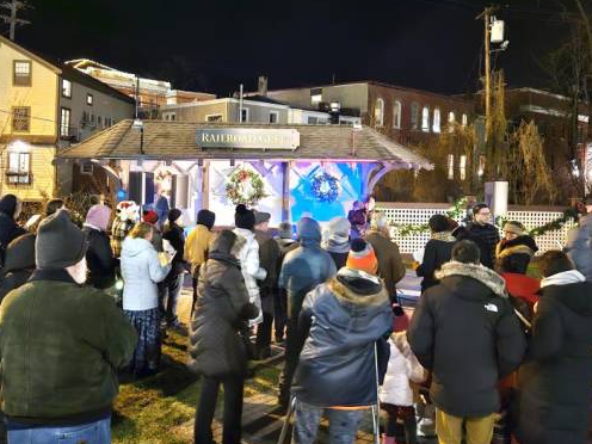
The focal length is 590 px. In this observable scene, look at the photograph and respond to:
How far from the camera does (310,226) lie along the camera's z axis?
19.0 feet

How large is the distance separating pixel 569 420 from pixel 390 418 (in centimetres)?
146

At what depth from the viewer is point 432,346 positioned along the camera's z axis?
3926 mm

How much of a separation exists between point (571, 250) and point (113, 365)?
5.01 meters

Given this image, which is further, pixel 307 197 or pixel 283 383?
pixel 307 197

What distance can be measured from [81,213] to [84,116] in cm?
2094

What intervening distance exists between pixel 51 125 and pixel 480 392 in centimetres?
3647

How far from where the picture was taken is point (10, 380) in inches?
111

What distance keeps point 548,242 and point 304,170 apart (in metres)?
8.52

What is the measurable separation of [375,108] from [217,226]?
102 ft

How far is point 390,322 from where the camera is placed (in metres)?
4.01

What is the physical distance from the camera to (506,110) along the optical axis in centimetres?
3995

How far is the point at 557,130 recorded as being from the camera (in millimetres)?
32572

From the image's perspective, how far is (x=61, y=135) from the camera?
36303 mm

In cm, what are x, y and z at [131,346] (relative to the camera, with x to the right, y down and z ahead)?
(-83, 63, 295)

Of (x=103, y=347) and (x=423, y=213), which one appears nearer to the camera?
(x=103, y=347)

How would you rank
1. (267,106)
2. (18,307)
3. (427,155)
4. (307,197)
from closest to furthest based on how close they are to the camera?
(18,307) → (307,197) → (427,155) → (267,106)

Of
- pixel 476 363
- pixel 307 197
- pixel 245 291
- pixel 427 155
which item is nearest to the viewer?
pixel 476 363

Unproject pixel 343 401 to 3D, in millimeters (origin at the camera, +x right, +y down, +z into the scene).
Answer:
(314, 1196, 3891)

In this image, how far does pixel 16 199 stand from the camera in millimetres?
6734

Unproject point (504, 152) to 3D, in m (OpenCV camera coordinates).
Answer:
(8.95, -3.00, 25.30)

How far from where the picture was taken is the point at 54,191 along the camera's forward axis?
3307 cm

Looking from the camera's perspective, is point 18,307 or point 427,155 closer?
point 18,307
